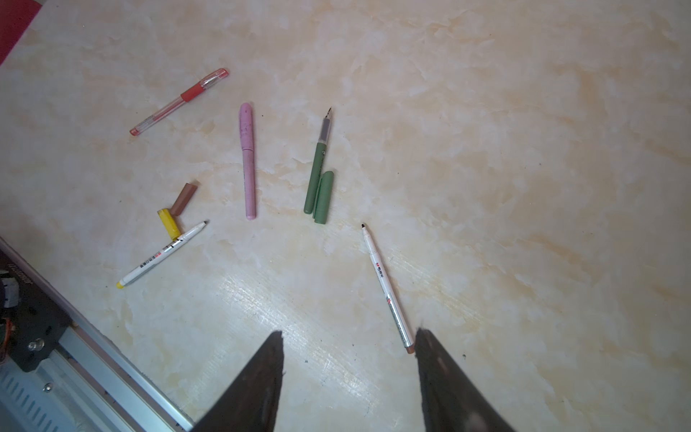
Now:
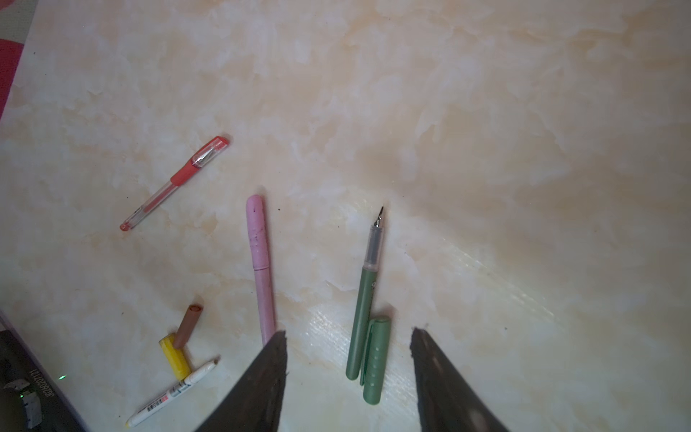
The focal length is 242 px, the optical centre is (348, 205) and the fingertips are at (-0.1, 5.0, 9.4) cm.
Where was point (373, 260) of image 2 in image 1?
[324, 139]
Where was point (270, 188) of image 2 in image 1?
[256, 102]
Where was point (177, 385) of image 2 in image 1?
[170, 243]
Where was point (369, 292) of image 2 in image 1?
[320, 157]
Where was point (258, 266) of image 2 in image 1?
[245, 147]
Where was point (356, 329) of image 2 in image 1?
[311, 182]
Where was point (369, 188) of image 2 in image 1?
[323, 100]
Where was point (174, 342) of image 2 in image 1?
[170, 211]
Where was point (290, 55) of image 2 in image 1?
[276, 23]
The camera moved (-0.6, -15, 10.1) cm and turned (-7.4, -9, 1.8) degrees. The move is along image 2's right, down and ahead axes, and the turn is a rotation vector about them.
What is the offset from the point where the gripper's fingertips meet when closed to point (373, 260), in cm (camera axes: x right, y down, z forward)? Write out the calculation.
Match in image 1: (324, 139)
Lens distortion: small
Without the rotation = (324, 139) rotated by (7.4, 9, -1.8) degrees = (359, 105)
Disparity in y = 105 - 260 = -155 px
Pixels from centre = 105 - 205 = -100 px
Depth = (focal length × move down - pixels from centre × move ahead) / disparity = (242 × (-15) - (-100) × 10.1) / (-155) = (-3630 - (-1010)) / (-155) = -2620 / (-155) = 16.9 cm
Right of the camera ≈ 1.7 cm
Down from the camera ≈ 3.6 cm
Offset = (right, down, depth) - fingertips = (1.7, 3.6, 16.9) - (-0.1, 5.0, 9.4) = (1.8, -1.4, 7.5) cm
Would the fingertips close on that exact spot? no
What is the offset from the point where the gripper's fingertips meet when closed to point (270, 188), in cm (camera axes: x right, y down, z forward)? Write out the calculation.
Match in image 1: (256, 102)
Lens distortion: small, but non-square pixels can throw off triangulation
Estimated depth ≈ 21.2 cm
Right of the camera = (x - centre x) × depth / focal length = (270 - 348) × 21.2 / 242 = -6.8 cm
Down from the camera = (y - centre y) × depth / focal length = (188 - 205) × 21.2 / 242 = -1.5 cm
Offset = (right, down, depth) - fingertips = (-6.8, -1.5, 21.2) - (-0.1, 5.0, 9.4) = (-6.7, -6.5, 11.8) cm
Would the fingertips close on that exact spot? no
